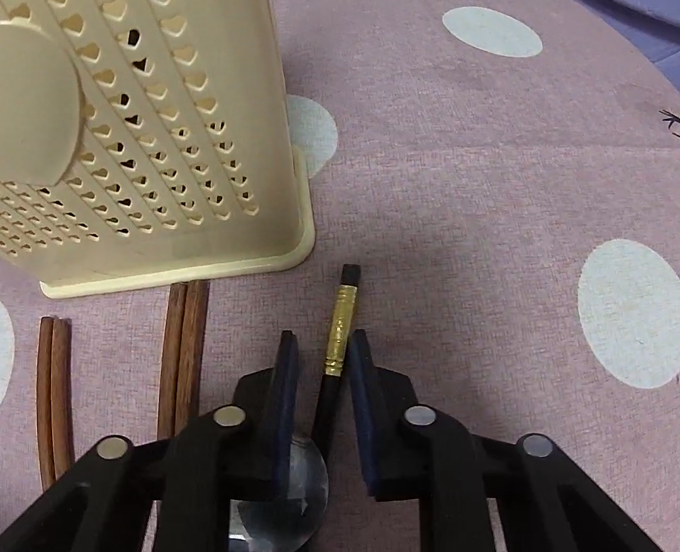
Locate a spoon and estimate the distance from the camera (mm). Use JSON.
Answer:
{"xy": [291, 523], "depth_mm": 97}

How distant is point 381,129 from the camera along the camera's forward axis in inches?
6.82

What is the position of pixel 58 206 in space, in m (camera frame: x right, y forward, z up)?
(-0.084, 0.092, 0.019)

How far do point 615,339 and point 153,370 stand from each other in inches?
7.11

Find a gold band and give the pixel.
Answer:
[337, 359]

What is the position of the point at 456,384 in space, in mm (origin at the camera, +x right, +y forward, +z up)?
(40, 125, -38)

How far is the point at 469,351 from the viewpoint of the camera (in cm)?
13.0

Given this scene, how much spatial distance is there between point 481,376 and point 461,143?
0.105 meters

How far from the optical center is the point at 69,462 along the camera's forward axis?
0.113 meters

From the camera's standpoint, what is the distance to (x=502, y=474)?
66 millimetres

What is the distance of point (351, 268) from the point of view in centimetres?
14.2

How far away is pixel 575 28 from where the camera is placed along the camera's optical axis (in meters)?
0.218

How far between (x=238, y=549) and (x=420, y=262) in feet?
0.391

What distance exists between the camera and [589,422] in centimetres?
11.4

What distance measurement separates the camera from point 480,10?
8.82 inches

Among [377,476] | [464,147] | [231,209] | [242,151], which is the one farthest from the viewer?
[464,147]

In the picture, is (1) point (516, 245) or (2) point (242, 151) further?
(1) point (516, 245)

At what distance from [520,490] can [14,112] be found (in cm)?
13.1

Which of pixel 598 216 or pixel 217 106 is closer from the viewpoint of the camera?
pixel 217 106
